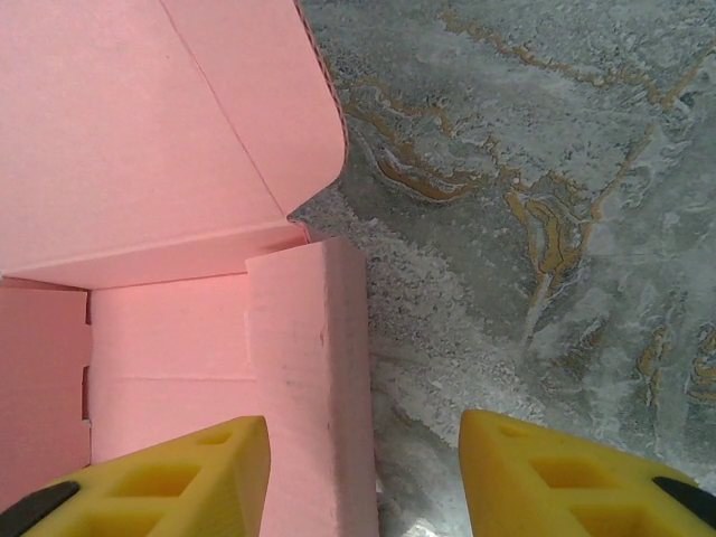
**Which one is more in the foreground, the spot at (190,303) or the spot at (238,139)?**
the spot at (238,139)

**How far into the scene is the spot at (367,238), counting from the camera? A rough figure will do.**
15 cm

**What's the depth of the spot at (604,453) in this frame? A rough figure will do.**
7 cm

**Estimate how far from the lens the spot at (244,446) is. A rough figure will do.**
8 cm

**Nearer to camera: the spot at (79,496), or the spot at (590,25)?**
the spot at (79,496)

**From the spot at (367,238), how far is the spot at (79,496)? A rough figure will do.**
11 cm

**Based on this photo, what's the distance between the spot at (590,25) and the spot at (244,446)? A rough figure will do.**
14 cm

